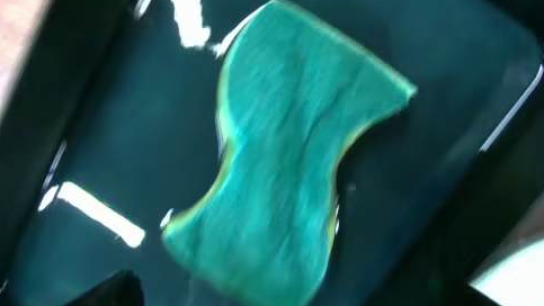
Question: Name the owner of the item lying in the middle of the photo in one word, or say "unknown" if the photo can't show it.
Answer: Unknown

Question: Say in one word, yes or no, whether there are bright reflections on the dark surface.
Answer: Yes

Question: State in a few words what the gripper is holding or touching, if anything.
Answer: Nothing, as far as visible

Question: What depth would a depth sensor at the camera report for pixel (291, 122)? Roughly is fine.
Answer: 14 cm

